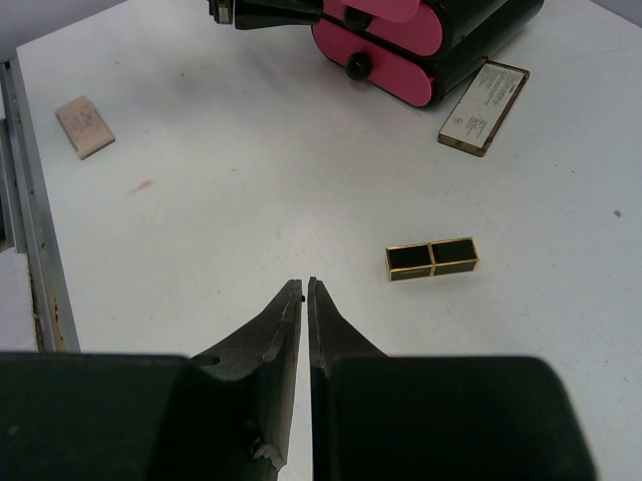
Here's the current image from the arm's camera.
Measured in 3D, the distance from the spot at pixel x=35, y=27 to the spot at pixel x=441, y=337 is 0.786 m.
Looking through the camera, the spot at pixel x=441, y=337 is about 0.317 m away.
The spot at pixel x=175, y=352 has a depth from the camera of 0.342 m.
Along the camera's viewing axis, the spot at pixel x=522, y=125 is 0.411 m out.
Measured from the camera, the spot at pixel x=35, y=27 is 0.642 m away.
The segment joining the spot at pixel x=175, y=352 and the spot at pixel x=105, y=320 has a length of 0.081 m.
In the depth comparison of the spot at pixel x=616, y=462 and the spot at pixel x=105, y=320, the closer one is the spot at pixel x=616, y=462.
